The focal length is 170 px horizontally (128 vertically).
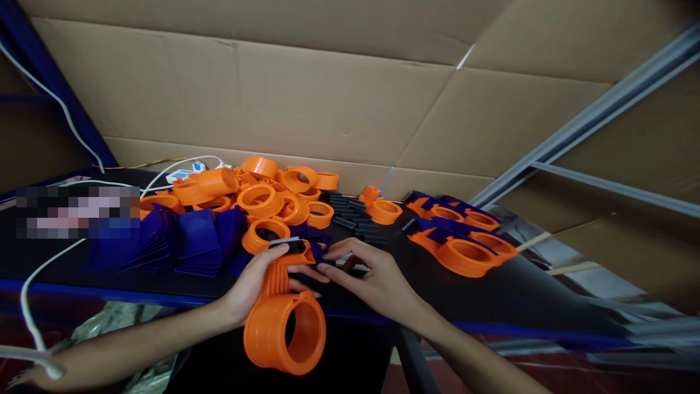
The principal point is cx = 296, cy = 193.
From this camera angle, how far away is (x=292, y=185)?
17.61 inches

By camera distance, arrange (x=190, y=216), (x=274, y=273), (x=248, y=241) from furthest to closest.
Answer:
(x=190, y=216) > (x=248, y=241) > (x=274, y=273)

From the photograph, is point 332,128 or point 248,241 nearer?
point 248,241

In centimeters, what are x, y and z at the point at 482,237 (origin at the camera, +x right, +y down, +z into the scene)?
(40.0, 12.6, 37.6)

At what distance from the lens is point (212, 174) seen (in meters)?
0.343

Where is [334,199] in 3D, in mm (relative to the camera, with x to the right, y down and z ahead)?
(105, 23, 489)

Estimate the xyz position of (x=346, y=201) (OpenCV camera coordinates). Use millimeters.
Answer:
(138, 32, 486)

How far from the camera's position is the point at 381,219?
0.436 metres

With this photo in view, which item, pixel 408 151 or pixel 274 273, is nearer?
pixel 274 273

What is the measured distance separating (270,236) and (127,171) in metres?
0.489

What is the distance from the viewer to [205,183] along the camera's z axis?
339 mm

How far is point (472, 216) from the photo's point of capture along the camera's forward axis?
0.452m

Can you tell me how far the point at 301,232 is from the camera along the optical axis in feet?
1.175

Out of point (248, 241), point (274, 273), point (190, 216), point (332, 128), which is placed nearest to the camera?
point (274, 273)

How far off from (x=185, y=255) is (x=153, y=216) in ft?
0.373

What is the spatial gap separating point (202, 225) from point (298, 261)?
20.3cm

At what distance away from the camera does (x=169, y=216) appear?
311mm

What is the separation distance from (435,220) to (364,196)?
0.181 metres

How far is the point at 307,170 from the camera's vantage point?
43.2 centimetres

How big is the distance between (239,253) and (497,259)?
0.465 metres

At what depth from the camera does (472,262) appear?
301 mm

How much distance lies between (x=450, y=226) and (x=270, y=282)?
412 millimetres
